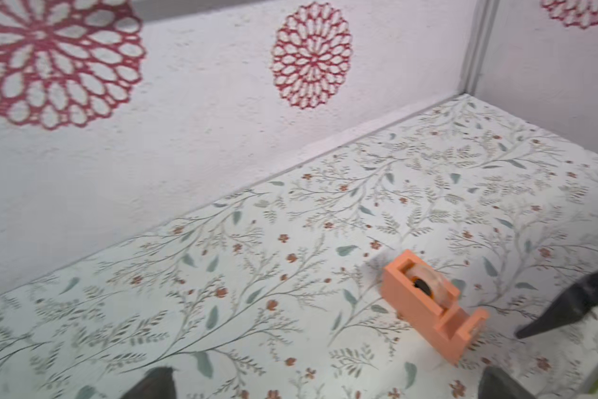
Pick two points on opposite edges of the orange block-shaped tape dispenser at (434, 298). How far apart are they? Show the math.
Physical size ≈ 6.8 cm
Opposite edges: (412, 326), (448, 281)
Size in pixels = √((448 − 412)² + (326 − 281)²) = 58 px
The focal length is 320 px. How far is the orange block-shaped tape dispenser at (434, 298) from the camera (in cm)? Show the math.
Depth = focal length × physical size / size in pixels = 320 × 6.8 / 58 = 37.5 cm
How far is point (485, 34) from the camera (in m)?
0.775
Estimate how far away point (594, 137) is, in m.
0.682
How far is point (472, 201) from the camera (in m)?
0.534
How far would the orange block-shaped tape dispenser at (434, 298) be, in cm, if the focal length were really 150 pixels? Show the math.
Depth = focal length × physical size / size in pixels = 150 × 6.8 / 58 = 17.6 cm
